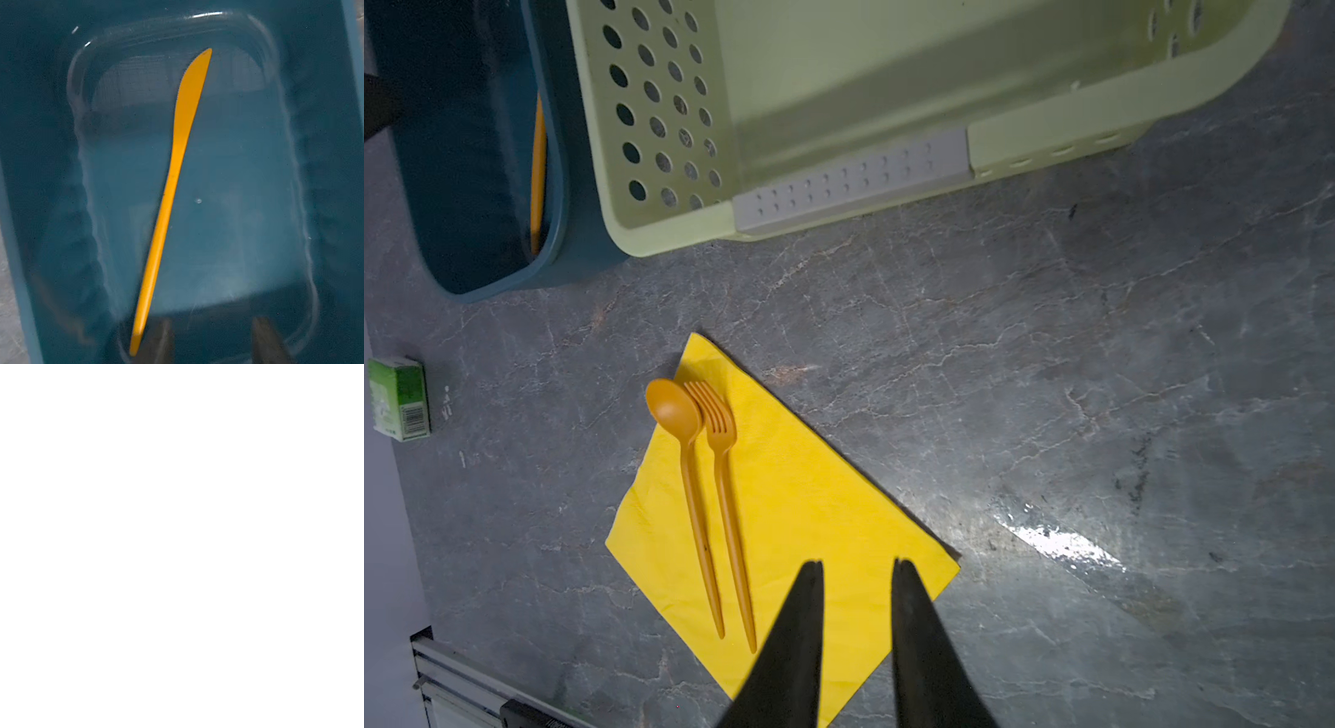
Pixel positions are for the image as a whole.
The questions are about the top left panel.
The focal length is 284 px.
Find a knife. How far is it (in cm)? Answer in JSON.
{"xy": [170, 188], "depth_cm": 18.1}
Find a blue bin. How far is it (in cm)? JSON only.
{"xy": [18, 101], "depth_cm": 13.5}
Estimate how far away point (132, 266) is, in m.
0.18
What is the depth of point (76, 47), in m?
0.17
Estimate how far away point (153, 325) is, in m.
0.18
